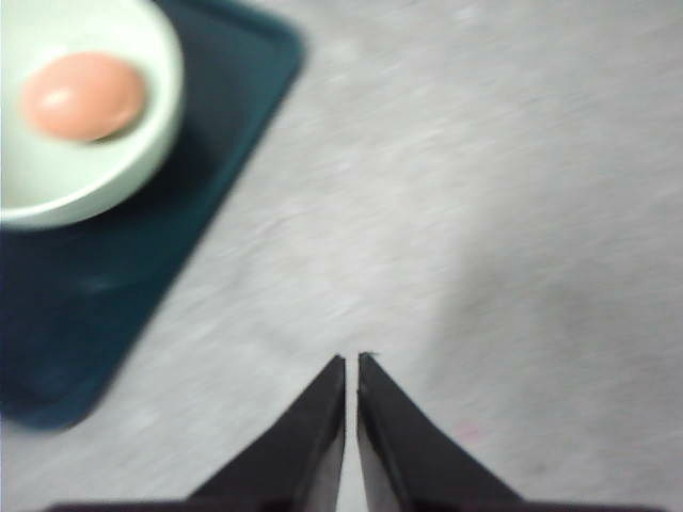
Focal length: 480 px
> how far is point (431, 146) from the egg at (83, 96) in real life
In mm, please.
approx. 196 millimeters
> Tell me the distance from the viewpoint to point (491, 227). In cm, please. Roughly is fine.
approx. 29 centimeters
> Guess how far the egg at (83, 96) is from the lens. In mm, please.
approx. 246 millimeters
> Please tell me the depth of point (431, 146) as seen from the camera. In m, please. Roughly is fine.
approx. 0.30 meters
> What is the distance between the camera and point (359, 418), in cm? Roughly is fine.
approx. 11 centimeters
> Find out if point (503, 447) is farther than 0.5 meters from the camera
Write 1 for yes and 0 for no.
0
